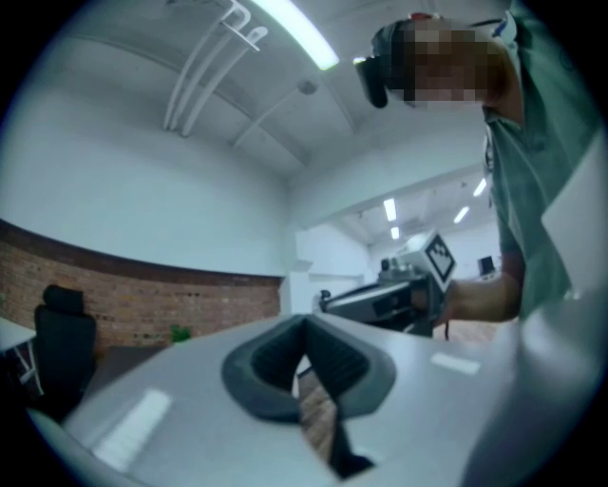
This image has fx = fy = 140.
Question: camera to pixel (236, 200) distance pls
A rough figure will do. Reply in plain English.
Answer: 1.5 m.

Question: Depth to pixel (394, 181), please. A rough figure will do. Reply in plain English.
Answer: 1.3 m from the camera.

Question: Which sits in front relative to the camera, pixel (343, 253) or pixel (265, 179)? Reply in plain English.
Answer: That would be pixel (265, 179).

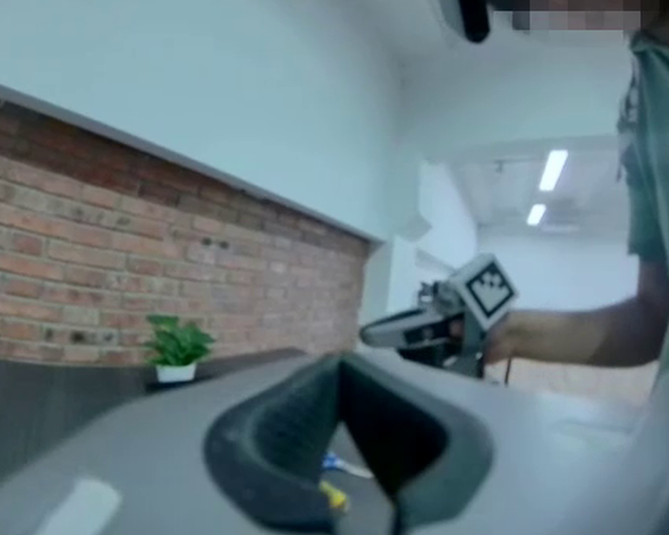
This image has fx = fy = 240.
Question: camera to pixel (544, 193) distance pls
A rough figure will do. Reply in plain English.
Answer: 3.4 m.

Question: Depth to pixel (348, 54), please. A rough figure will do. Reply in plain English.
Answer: 1.1 m from the camera.

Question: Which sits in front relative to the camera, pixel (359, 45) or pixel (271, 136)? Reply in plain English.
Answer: That would be pixel (271, 136).

